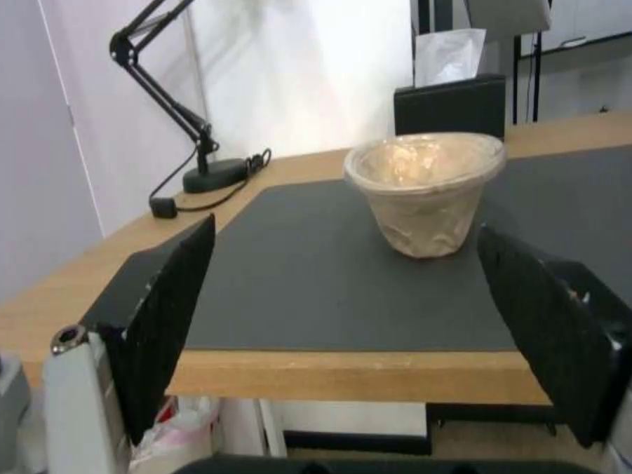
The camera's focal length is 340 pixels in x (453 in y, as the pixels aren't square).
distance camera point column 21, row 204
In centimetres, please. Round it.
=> 87 cm
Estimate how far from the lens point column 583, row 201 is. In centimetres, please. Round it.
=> 36 cm
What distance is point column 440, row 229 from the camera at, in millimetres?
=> 290 mm
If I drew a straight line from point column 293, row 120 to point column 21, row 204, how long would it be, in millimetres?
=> 717 mm
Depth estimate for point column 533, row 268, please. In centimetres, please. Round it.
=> 9 cm
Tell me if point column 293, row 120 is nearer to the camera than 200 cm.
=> Yes
